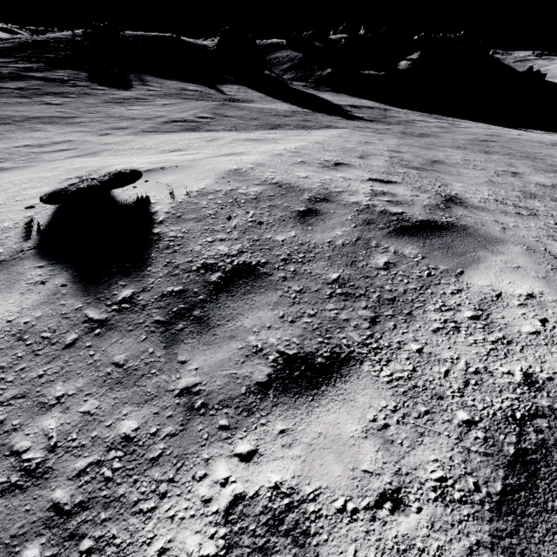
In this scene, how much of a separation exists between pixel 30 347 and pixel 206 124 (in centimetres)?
1091

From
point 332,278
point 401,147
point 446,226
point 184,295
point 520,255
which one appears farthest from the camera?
point 401,147

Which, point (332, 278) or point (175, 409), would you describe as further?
point (332, 278)

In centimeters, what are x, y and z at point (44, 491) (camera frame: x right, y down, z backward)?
(-111, 101, -132)

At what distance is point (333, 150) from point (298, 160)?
205cm

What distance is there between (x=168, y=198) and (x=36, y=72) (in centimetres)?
2115

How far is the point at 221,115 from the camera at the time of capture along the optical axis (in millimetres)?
11836

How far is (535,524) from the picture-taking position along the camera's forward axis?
44.8 inches

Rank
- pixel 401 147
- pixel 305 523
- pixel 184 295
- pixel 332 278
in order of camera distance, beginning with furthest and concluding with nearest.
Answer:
pixel 401 147 → pixel 332 278 → pixel 184 295 → pixel 305 523

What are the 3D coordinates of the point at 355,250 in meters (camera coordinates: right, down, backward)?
(0.79, -0.29, -2.86)

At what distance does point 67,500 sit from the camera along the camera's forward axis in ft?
4.27

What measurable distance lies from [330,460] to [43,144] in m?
10.7

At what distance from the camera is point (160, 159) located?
5.45m

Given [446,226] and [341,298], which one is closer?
[341,298]

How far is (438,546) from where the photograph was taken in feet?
3.63

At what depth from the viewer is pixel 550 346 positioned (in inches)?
74.1

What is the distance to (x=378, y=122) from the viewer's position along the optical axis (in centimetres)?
1559

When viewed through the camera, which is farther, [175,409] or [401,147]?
[401,147]

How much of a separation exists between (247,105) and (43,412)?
51.4ft

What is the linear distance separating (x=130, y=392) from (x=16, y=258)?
2.05 meters

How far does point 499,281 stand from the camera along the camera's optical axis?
2543mm

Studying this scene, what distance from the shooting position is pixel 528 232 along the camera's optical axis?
3562 millimetres

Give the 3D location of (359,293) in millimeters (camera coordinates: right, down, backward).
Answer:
(705, 132, -2414)
